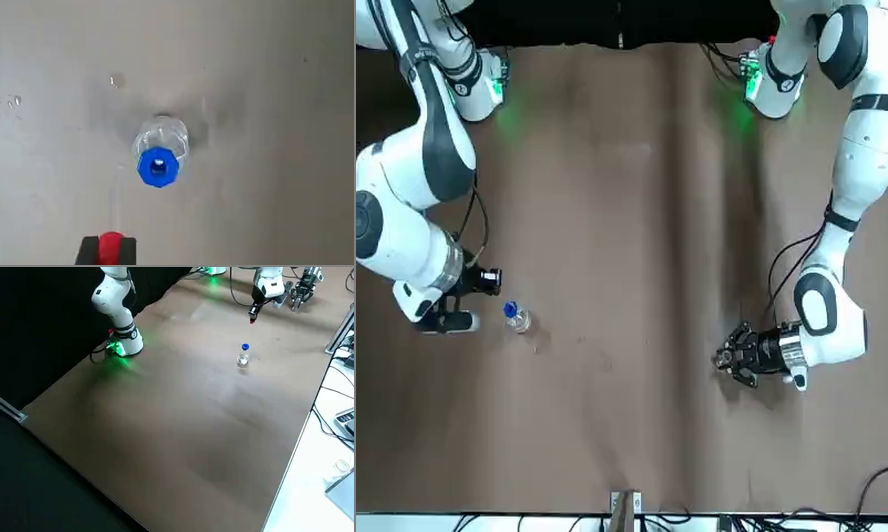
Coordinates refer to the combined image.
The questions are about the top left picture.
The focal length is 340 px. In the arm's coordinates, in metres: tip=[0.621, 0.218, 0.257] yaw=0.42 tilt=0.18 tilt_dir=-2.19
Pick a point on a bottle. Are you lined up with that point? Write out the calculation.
Bottle: pixel (157, 154)
Spot straight below the gripper: (146, 162)
Offset right in the image: about 0.009 m
Offset up in the image: about 0.008 m
Image right, in the arm's axes = (cos(yaw), sin(yaw)) = (cos(0.42), sin(0.42)) = (0.913, 0.408)
Image up, in the arm's axes = (-sin(yaw), cos(yaw)) = (-0.408, 0.913)
Move = offset right * image right + offset up * image up = 0.009 * (0.913, 0.408) + 0.008 * (-0.408, 0.913) = (0.005, 0.011) m
Target = tip + move = (0.621, 0.218) + (0.005, 0.011) = (0.626, 0.229) m
Distance to move = sqrt(0.005^2 + 0.011^2) = 0.012 m
Lined up (within 0.02 m)? 0.012 < 0.02, so yes
